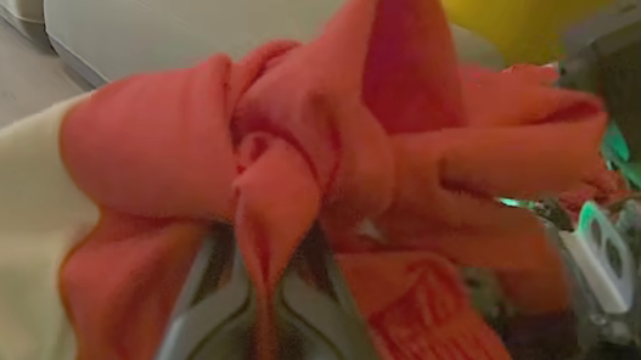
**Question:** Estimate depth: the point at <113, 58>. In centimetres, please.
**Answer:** 128.1

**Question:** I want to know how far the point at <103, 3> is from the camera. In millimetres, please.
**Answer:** 1298

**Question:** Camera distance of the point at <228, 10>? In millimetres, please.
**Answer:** 1109

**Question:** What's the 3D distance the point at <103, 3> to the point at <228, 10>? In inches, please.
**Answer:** 14.8

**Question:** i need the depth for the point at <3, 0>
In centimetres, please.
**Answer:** 175.7

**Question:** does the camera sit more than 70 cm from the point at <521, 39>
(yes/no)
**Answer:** yes

